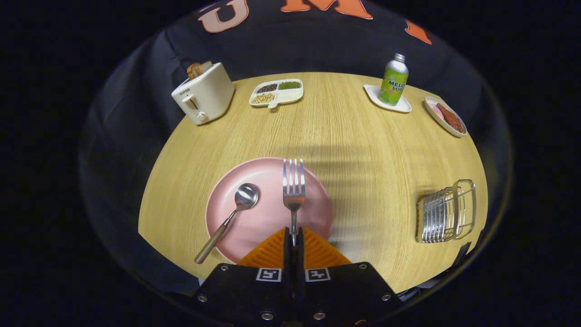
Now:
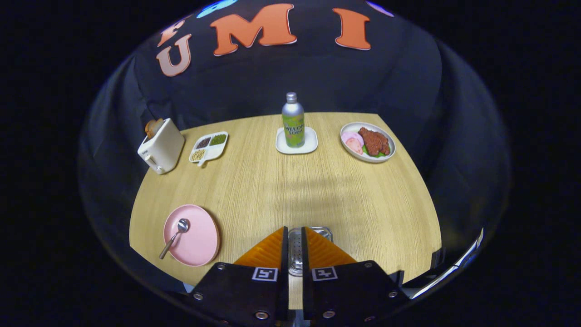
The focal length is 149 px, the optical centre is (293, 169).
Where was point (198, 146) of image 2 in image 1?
[259, 91]
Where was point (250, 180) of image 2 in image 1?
[354, 129]
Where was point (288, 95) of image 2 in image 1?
[398, 54]
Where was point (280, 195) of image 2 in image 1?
[395, 151]
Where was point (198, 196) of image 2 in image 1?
[272, 146]
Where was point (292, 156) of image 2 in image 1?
[390, 112]
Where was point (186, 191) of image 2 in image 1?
[248, 141]
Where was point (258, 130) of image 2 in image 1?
[340, 82]
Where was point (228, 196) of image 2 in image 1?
[327, 147]
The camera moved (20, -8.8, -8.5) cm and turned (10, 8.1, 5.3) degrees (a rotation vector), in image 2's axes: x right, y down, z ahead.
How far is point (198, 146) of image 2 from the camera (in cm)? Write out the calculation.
Same point in image 1: (259, 91)
Lens distortion: too large to triangulate
Depth by eye ≈ 50.3 cm
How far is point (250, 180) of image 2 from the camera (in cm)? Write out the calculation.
Same point in image 1: (354, 129)
Lens distortion: too large to triangulate
Depth by eye ≈ 40.1 cm
